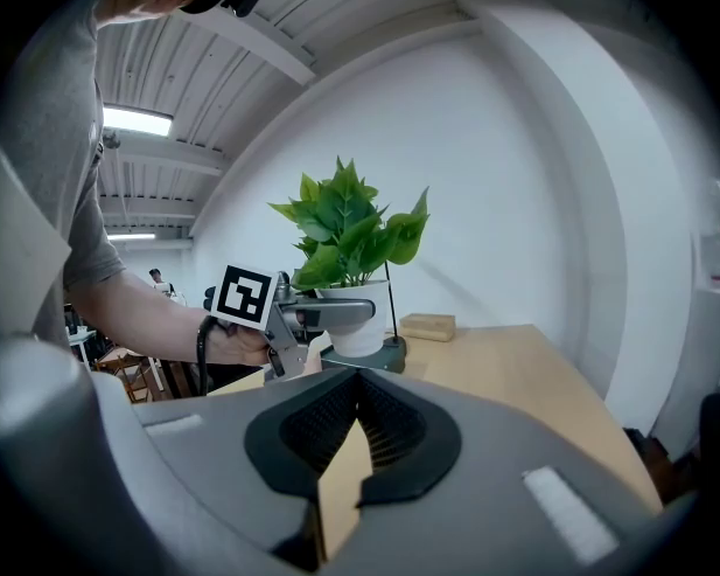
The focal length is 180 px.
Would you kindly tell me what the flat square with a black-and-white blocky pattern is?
It is a square visual marker, like those used for camera tracking.

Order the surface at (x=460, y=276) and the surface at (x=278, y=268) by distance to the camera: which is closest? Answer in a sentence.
Looking at the surface at (x=460, y=276) and the surface at (x=278, y=268), what sits nearer the lens is the surface at (x=460, y=276).

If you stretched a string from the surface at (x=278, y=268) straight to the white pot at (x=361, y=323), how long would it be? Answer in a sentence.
The Euclidean distance from the surface at (x=278, y=268) to the white pot at (x=361, y=323) measures 53.2 inches.

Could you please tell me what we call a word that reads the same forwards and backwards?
A palindrome

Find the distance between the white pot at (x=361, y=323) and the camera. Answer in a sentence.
The depth of the white pot at (x=361, y=323) is 7.8 inches.

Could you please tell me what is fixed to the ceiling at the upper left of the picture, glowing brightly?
A ceiling light

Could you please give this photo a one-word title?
Greenery

